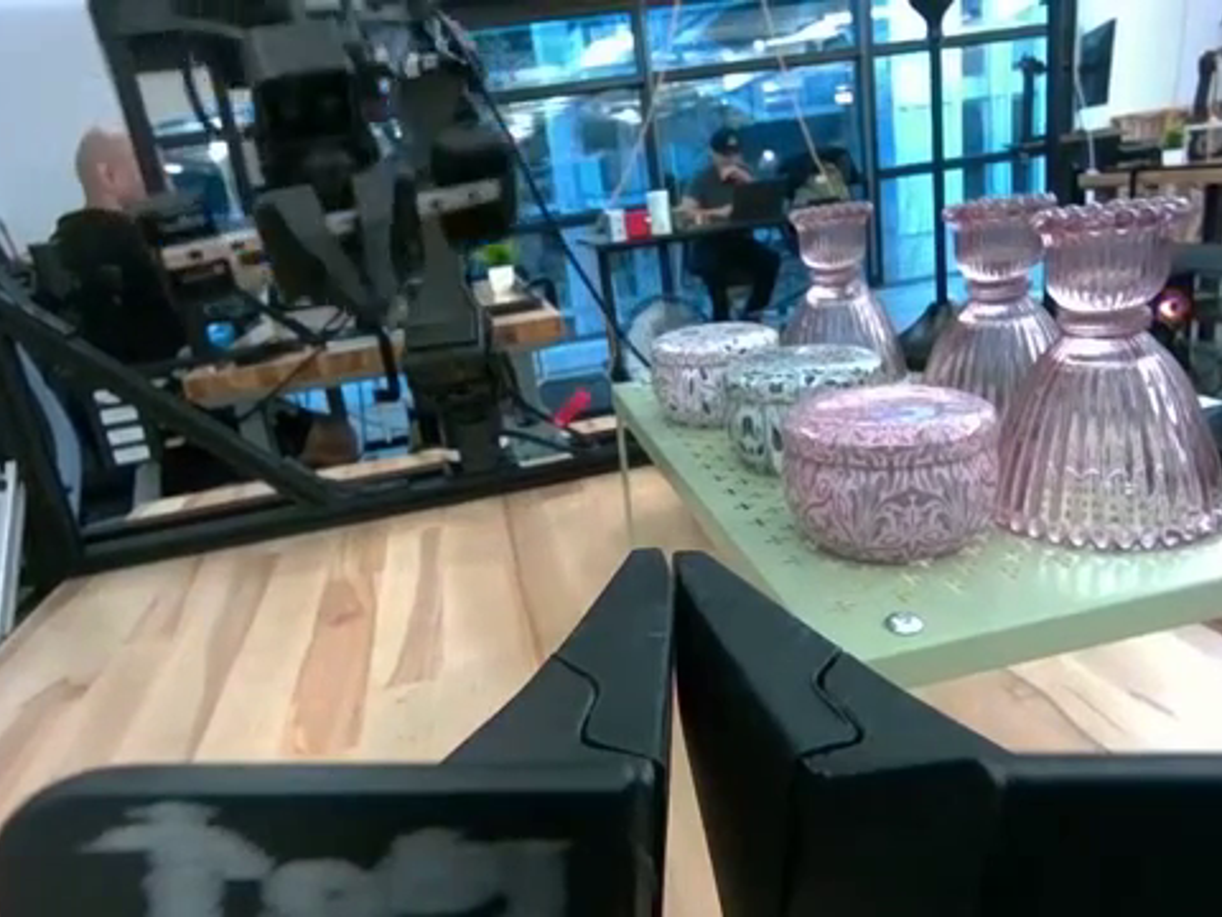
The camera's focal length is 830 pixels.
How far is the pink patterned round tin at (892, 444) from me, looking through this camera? That's 22.6 cm.
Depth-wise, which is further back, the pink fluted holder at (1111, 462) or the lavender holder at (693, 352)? The lavender holder lies farther out.
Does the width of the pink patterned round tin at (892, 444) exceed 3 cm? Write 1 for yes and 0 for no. 1
